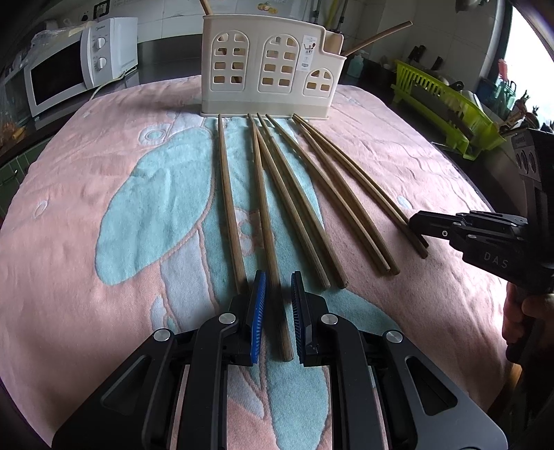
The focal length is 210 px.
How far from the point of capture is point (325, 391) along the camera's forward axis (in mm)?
91

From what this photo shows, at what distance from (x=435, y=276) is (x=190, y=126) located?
0.31 meters

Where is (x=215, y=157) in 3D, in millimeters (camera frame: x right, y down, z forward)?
(-62, -64, 195)

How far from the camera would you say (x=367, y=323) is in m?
0.12

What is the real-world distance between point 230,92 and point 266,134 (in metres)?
0.08

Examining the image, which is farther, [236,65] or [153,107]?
[153,107]

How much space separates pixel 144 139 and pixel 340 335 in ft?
0.86

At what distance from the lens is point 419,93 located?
0.52 meters

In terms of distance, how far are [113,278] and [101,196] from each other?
8.6 centimetres

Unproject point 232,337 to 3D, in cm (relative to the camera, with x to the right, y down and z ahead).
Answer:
(-1.8, 4.4, 7.3)

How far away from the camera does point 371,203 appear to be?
0.19m

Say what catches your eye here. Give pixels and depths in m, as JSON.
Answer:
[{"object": "holder", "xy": [270, 69], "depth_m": 0.215}]

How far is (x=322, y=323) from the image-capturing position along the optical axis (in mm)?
77

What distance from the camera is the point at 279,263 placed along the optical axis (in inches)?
5.46

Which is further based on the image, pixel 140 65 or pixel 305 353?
pixel 140 65

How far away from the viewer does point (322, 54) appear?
0.21 metres

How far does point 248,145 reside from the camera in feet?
0.71
